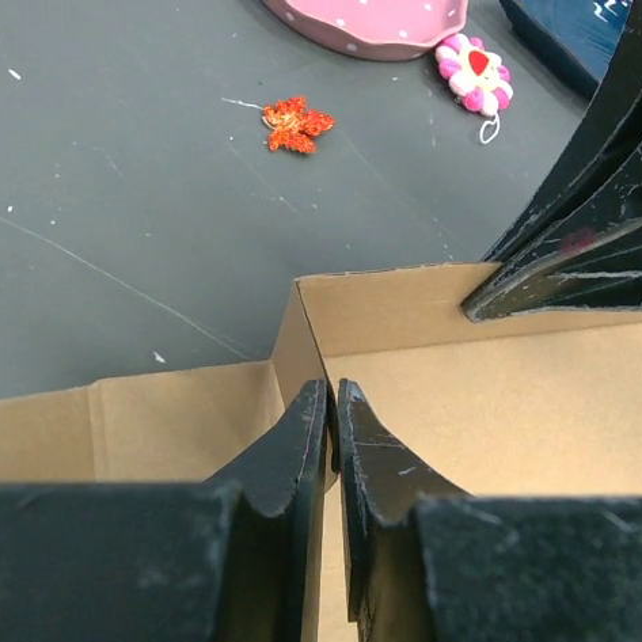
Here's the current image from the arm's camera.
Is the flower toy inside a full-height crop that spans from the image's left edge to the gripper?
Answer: no
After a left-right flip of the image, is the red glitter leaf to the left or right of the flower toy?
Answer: right
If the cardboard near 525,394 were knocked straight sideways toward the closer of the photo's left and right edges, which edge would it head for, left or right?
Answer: right
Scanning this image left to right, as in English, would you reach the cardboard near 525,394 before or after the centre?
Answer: after
